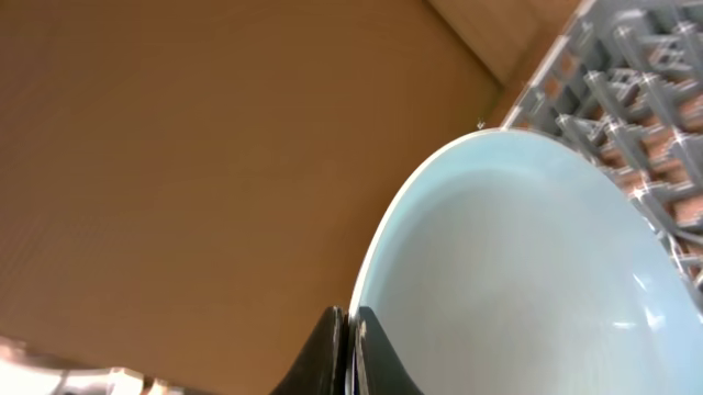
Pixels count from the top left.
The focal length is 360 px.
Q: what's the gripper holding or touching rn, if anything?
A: The black gripper tips are at the rim of a pale bluish-white dish and look to be gripping it.
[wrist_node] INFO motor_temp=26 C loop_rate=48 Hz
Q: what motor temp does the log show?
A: The log shows a motor temp of 26 C.
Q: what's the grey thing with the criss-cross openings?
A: It looks like a grey plastic rack or basket with a lattice pattern.
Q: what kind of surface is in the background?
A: a plain brown surface
Q: Let me know the depth of the pale blue dish seen at (515, 273). [metres] A rough figure will do. Answer in JSON.
A: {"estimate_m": 0.14}
Q: how much behind the point at (388, 351) is the point at (293, 290)
[metres] A rough figure will do. Answer in JSON.
A: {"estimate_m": 0.49}
